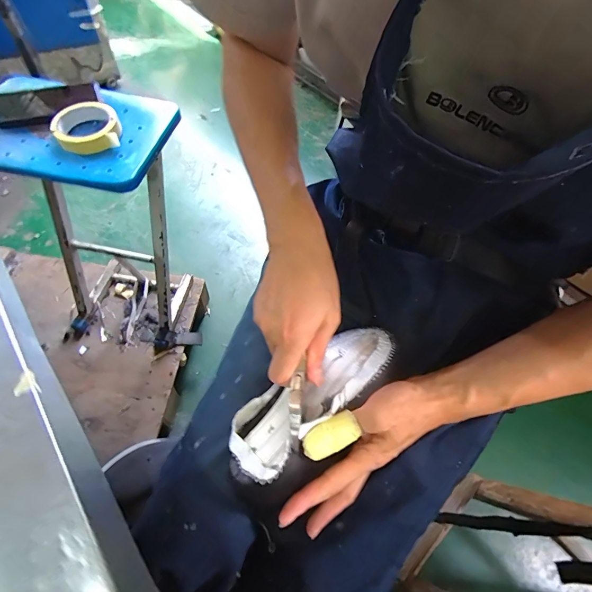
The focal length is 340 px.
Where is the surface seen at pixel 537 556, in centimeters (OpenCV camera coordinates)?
(57.1, 61.7, 81.1)

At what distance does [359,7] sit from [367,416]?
1.031 feet

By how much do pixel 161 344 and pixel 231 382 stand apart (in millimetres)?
602

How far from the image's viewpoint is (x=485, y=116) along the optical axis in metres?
0.245

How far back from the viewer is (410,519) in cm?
35.4

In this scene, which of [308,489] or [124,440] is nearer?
[308,489]

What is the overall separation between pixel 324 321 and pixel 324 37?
231 mm

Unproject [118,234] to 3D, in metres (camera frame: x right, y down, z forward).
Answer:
(-0.638, -0.222, 1.230)

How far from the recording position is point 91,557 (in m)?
0.208

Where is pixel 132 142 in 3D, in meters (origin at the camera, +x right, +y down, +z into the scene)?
(-0.268, -0.251, 0.559)

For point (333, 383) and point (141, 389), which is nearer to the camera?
point (333, 383)

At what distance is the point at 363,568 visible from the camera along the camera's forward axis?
347 millimetres

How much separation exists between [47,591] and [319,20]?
1.348 ft

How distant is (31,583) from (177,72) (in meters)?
2.702

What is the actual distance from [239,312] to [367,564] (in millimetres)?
838

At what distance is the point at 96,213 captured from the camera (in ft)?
4.084

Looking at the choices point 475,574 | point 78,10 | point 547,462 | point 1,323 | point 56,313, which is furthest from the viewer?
point 78,10

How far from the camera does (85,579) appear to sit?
0.201m

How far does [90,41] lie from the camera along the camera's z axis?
5.439 ft

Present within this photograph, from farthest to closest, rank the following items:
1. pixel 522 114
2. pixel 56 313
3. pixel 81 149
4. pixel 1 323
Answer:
pixel 56 313, pixel 81 149, pixel 1 323, pixel 522 114

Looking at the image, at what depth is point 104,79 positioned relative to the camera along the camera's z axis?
5.547 feet

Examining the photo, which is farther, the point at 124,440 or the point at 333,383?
the point at 124,440

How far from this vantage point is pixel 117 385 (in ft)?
2.761
